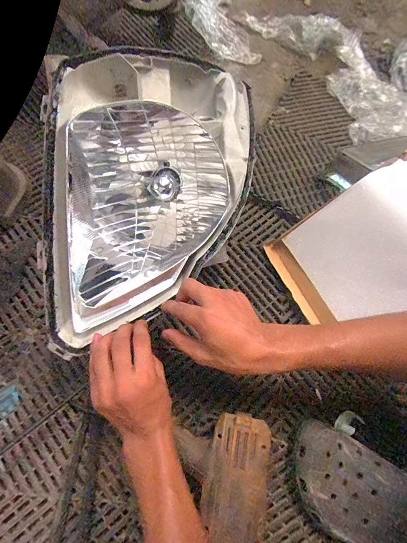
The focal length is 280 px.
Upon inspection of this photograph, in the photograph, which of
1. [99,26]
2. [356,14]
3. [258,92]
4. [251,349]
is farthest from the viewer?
[356,14]

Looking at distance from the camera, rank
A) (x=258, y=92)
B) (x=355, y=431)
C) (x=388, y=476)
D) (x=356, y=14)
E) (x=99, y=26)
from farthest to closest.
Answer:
(x=356, y=14), (x=258, y=92), (x=99, y=26), (x=355, y=431), (x=388, y=476)

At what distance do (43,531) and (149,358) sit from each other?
0.273m

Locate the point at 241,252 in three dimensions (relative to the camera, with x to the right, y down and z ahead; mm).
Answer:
(69, -36, 513)

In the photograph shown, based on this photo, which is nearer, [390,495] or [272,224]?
[390,495]

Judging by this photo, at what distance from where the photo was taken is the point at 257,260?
1.671ft

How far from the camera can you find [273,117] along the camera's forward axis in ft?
1.992

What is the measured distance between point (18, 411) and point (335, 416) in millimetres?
466

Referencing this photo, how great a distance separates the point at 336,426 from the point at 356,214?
1.064 ft

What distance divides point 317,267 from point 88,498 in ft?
1.547

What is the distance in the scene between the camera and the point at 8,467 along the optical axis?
36.4cm

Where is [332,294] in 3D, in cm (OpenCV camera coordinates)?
(21.4, 3.8, 46.1)

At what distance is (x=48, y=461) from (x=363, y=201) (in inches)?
22.46

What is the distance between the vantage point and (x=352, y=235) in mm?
432

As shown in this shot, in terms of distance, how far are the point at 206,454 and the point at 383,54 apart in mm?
977

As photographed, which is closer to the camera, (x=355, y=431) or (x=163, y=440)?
(x=163, y=440)

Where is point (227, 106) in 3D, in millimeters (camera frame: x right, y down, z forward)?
(36, -255, 430)

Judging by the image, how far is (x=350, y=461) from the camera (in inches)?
14.18

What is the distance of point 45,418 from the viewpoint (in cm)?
38.9

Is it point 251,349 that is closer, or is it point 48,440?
point 251,349

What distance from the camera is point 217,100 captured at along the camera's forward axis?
1.402 ft

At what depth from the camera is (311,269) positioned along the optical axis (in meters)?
0.476

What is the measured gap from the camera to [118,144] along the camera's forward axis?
0.387 m
